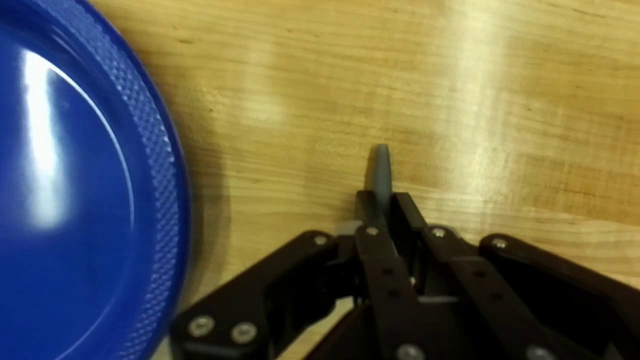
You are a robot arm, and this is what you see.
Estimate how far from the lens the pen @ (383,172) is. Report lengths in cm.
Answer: 17 centimetres
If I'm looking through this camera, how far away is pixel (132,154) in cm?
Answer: 16 centimetres
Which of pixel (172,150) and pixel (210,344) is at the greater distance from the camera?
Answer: pixel (172,150)
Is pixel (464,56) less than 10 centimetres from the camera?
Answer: nope
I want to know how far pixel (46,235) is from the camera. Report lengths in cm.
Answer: 17 centimetres
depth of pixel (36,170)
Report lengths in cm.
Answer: 16 centimetres
